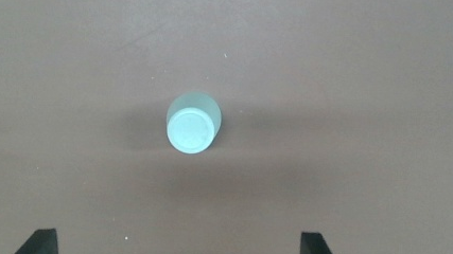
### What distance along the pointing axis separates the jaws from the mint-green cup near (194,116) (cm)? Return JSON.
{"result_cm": 32.3}

